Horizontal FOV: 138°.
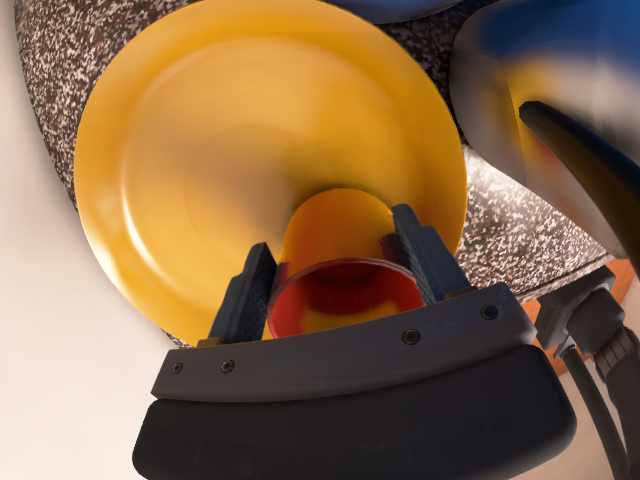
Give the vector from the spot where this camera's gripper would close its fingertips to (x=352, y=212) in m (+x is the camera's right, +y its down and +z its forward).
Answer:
(0.012, -0.015, -0.002)

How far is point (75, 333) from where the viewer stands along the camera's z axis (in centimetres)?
18.9

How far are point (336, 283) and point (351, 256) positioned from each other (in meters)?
0.120

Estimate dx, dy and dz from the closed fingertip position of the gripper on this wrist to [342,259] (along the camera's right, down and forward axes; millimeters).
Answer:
(3, 9, -40)

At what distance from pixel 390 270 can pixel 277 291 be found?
4.36 inches

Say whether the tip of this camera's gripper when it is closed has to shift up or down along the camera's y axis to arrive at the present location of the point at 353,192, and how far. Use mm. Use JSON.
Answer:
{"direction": "up", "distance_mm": 32}

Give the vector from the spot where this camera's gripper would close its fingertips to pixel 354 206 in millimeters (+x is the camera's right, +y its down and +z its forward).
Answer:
(15, -19, 6)

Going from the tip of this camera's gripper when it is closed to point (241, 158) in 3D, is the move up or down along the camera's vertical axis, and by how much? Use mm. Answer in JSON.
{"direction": "up", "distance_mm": 62}

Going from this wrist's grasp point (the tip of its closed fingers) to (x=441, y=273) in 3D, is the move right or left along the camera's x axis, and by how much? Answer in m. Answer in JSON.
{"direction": "right", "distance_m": 0.037}

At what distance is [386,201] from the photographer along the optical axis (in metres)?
0.201

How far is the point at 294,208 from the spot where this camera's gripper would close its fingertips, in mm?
71

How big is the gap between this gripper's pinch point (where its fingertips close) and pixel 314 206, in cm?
3.0

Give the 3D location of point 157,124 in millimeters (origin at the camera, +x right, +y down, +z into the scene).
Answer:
(-125, -89, 165)

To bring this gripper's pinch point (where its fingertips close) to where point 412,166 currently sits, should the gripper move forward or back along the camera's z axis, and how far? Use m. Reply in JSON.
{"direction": "forward", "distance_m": 0.023}

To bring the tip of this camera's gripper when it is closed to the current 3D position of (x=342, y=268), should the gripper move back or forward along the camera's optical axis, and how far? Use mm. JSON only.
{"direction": "forward", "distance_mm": 69}

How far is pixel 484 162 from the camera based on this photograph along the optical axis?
19.4 centimetres

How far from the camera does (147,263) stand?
22.3 centimetres

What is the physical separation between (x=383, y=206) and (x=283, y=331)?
0.108 m

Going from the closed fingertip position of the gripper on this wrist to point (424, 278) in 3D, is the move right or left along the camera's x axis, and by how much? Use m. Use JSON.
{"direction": "right", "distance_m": 0.032}

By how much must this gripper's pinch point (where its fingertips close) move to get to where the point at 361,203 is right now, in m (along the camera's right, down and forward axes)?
(0.020, -0.022, 0.012)
